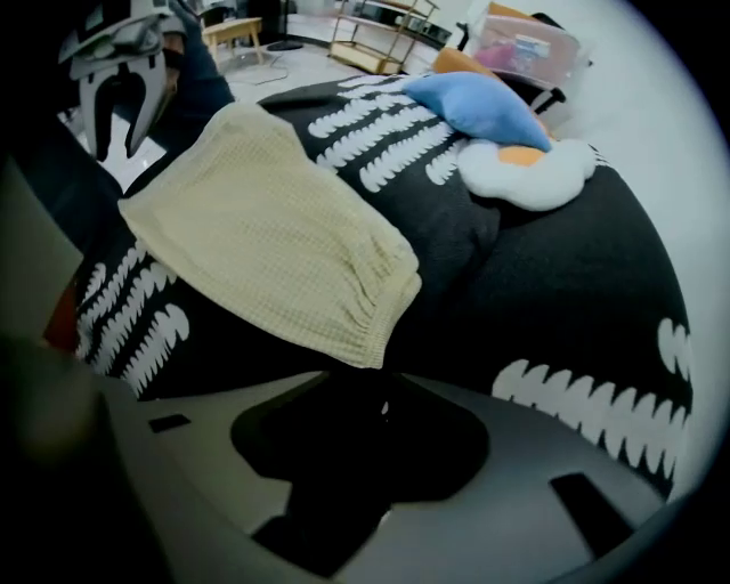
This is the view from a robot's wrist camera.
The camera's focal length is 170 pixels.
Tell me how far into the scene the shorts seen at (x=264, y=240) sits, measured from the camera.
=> The depth is 15.6 centimeters.
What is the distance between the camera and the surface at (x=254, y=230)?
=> Close to 15.4 centimeters.
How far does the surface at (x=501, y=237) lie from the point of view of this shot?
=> About 24.6 centimeters from the camera.
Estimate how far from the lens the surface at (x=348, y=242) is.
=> Somewhere near 17.5 centimeters.
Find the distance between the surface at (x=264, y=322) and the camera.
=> About 14.4 centimeters from the camera.
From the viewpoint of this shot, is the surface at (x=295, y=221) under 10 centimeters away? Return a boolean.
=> false
